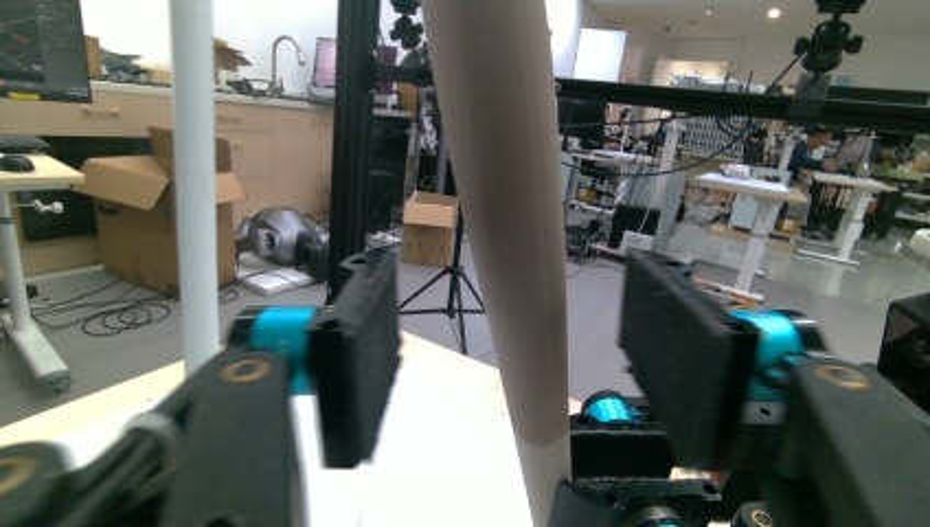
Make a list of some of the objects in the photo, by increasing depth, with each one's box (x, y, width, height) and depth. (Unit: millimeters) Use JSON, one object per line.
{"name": "white pole", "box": [171, 0, 48, 375], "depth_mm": 225}
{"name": "white desk", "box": [0, 334, 531, 193], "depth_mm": 401}
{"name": "black computer mouse", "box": [0, 154, 35, 19], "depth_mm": 1190}
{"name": "white desk", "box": [0, 154, 83, 237], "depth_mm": 1402}
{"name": "white pole", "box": [0, 191, 31, 141], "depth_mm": 1464}
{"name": "black tripod", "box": [399, 211, 86, 143], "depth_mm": 1818}
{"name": "cardboard box", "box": [72, 127, 174, 172], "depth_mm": 1934}
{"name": "cardboard box", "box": [147, 68, 26, 18], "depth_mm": 2498}
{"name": "cardboard box", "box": [401, 191, 57, 75], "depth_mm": 2645}
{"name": "cardboard box", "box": [213, 37, 39, 46], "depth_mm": 2827}
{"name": "wooden cabinet", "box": [0, 81, 333, 193], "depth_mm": 2924}
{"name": "computer monitor", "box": [311, 37, 86, 57], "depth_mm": 3408}

